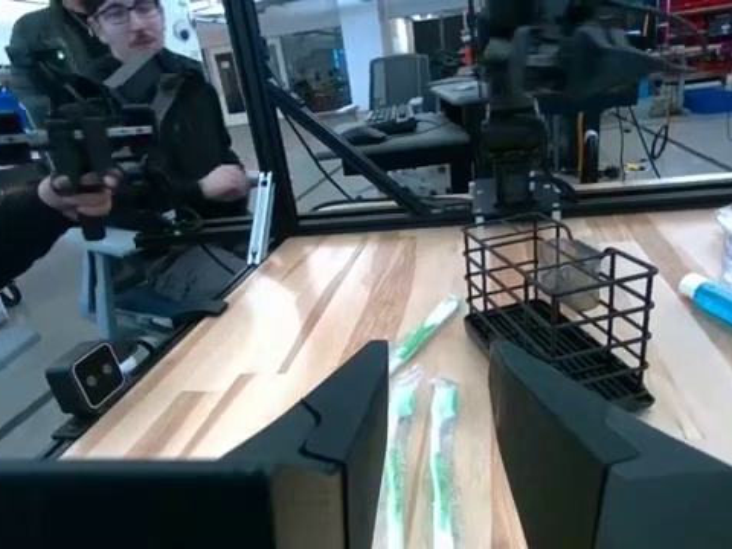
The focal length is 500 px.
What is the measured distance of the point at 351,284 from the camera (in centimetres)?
59.8

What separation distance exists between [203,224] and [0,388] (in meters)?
1.826

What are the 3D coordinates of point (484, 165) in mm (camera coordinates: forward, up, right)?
(736, 163, 178)

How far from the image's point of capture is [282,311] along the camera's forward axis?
55.5 cm

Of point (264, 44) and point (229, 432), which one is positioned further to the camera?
point (264, 44)

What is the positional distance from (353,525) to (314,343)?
418mm

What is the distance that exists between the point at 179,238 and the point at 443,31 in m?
4.431

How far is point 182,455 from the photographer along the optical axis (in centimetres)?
36.1

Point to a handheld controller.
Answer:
(78, 145)

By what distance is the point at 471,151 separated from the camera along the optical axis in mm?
1141

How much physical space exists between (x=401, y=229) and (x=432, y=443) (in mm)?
469

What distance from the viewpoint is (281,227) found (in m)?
0.808

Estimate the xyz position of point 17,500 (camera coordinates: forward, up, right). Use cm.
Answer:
(3.7, -1.7, -2.5)

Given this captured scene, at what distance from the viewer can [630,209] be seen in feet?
2.233

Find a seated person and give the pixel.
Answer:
(133, 92)

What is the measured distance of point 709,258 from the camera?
0.518 m

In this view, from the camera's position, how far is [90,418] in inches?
16.33

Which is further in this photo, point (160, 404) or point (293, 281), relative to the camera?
point (293, 281)

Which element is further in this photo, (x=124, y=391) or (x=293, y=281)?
(x=293, y=281)
